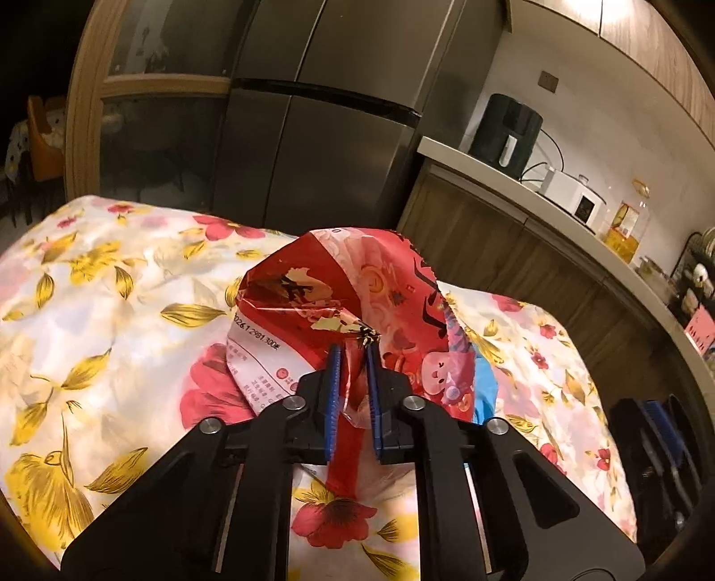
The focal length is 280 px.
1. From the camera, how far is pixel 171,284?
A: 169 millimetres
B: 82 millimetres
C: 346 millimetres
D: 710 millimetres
A
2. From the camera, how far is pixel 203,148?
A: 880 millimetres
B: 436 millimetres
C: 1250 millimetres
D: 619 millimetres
A
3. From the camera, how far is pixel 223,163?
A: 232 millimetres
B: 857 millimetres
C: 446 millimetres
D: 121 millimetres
B
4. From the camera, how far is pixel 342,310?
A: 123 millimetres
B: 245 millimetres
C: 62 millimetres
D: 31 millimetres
A
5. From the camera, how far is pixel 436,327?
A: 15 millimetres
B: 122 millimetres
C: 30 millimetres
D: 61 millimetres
B
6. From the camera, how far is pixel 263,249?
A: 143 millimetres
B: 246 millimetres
B
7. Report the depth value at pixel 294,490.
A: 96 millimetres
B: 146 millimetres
A
